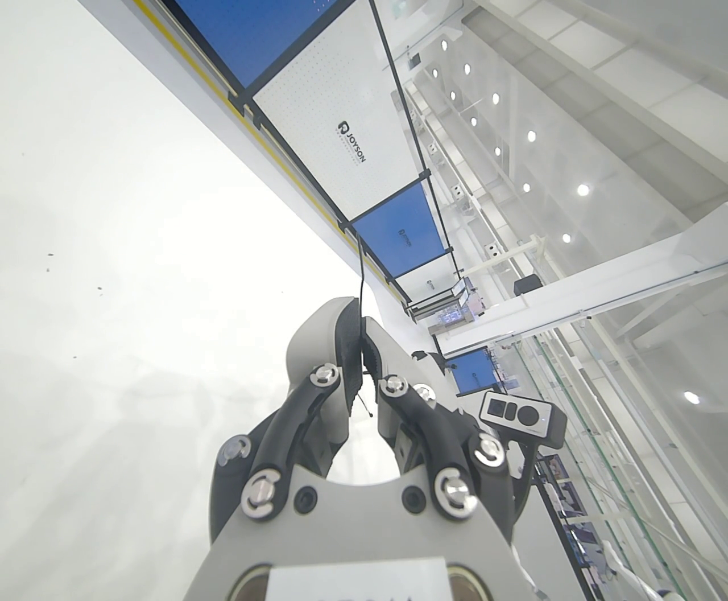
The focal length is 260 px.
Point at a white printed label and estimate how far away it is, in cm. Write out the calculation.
Pixel: (405, 579)
Endpoints: (269, 579), (447, 579)
Size in pixels = 447 - 269 = 178 px
Physical size ≈ 3.3 cm
Distance from the camera = focal length · physical size / size in pixels = 260 · 3.3 / 178 = 4.8 cm
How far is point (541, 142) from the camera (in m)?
3.43
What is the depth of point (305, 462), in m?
0.08
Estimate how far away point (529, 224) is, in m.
4.18
